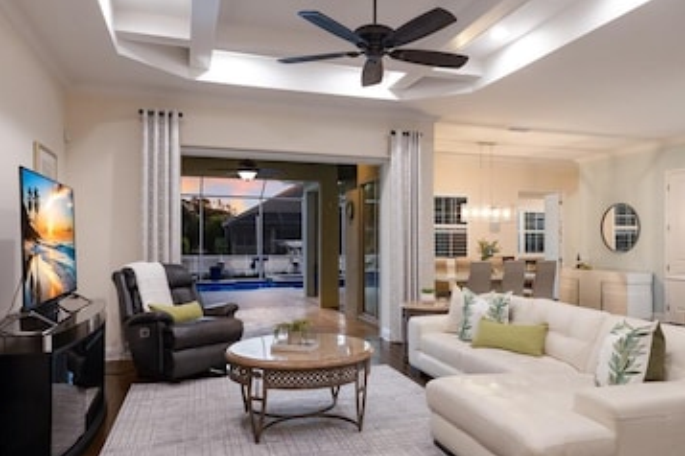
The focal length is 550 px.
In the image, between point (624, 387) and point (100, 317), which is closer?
point (624, 387)

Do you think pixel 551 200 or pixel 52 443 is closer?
pixel 52 443

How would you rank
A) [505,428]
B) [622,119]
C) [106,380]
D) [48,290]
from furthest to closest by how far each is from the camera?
1. [622,119]
2. [106,380]
3. [48,290]
4. [505,428]

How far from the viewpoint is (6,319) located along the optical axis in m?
3.56

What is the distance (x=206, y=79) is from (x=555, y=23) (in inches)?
131

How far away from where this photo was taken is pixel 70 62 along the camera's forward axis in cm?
509

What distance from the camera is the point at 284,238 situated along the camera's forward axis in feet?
46.7

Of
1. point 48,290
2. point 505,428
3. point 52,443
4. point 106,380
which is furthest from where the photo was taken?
point 106,380

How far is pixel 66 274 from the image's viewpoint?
4.08 metres

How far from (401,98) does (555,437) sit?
4578mm

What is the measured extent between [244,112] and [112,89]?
1.35 m

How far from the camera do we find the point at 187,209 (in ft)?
40.2

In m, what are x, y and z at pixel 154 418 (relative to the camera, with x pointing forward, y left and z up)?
(3.91, 1.30, -1.35)

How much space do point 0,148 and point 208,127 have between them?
2543 mm

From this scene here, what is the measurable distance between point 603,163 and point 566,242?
1620 millimetres

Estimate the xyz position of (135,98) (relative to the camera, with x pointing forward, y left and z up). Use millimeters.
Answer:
(6003, 2170, 1369)

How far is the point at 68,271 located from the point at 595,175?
8575 millimetres

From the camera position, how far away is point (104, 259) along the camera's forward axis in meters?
5.90

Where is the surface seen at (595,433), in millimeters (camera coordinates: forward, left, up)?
(2314, -1124, -911)

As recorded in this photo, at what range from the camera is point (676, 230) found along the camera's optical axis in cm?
785

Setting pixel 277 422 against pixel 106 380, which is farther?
pixel 106 380

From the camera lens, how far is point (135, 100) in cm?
601

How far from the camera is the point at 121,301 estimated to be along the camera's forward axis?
16.3ft
